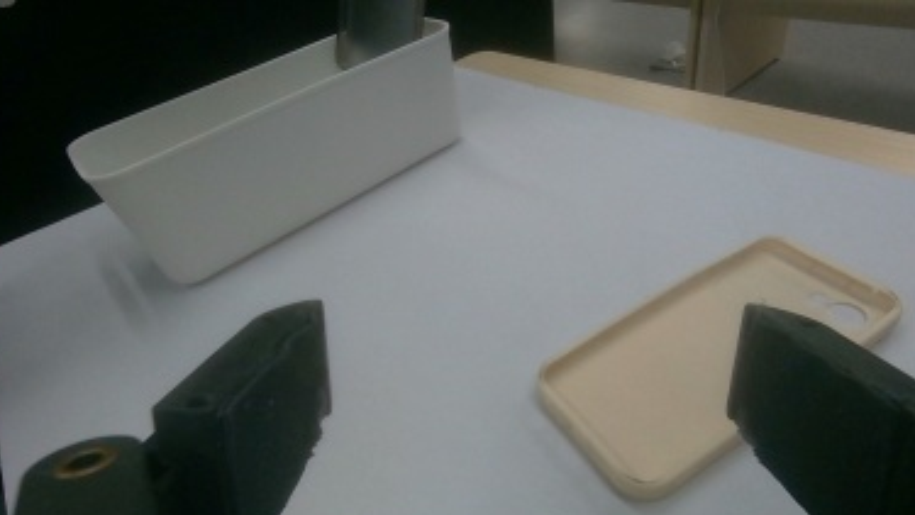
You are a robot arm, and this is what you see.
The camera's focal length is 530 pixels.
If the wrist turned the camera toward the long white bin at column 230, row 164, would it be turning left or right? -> left
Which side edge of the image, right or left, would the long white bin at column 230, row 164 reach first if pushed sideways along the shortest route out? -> left
